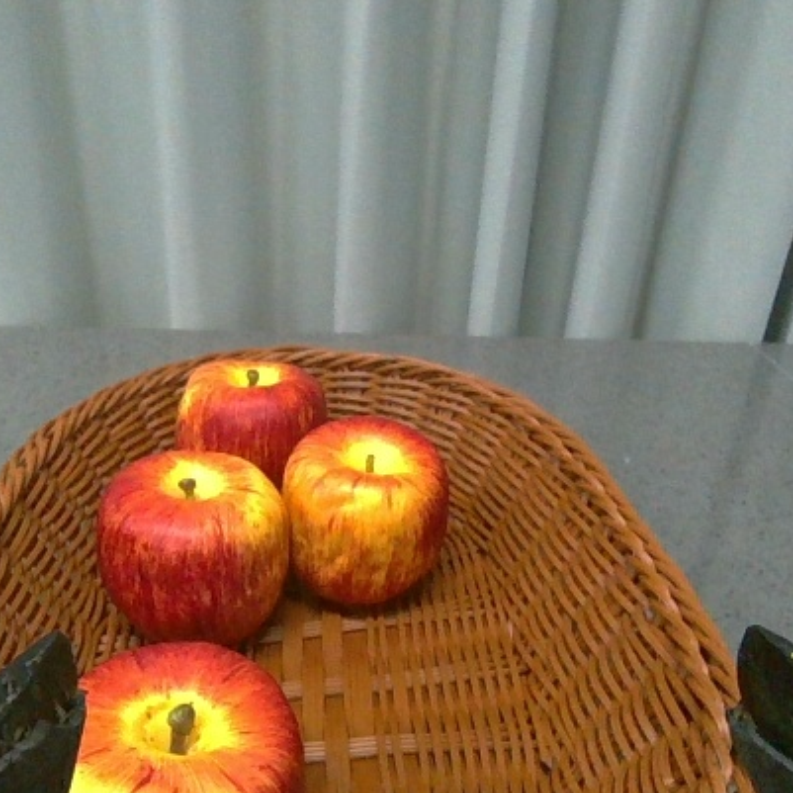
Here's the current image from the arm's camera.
To keep a tool well away from the glossy red-and-yellow apple located at (192, 521), on which side of the red apple located at (364, 481) should it wait, left or right in the image? Answer in JSON.
=> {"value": "right"}
To wedge a folded napkin into the gap between the glossy red-and-yellow apple located at (192, 521) and the red apple located at (364, 481), which side of the red apple located at (364, 481) should it go against, from the camera's view: right or left? Answer in JSON.
=> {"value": "left"}
